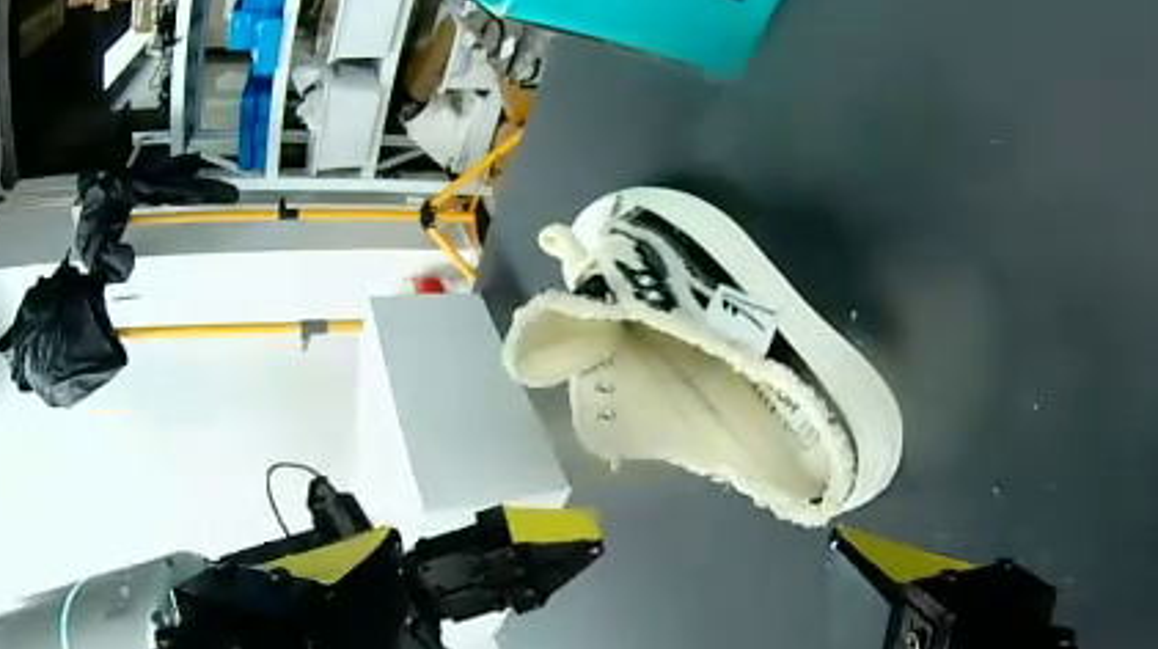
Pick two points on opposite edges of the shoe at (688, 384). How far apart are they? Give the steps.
Physical size ≈ 12.4 cm
Endpoints: (611, 465), (787, 283)
Size in the image = √((787 - 611)² + (465 - 283)²) = 253 px
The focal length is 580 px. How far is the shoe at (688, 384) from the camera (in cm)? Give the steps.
Depth = focal length · physical size / size in the image = 580 · 12.4 / 253 = 28.4 cm
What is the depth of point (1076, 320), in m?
0.18
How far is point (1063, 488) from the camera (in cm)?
18.0
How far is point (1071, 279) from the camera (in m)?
0.18
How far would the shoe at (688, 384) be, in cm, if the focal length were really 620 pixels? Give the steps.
Depth = focal length · physical size / size in the image = 620 · 12.4 / 253 = 30.4 cm
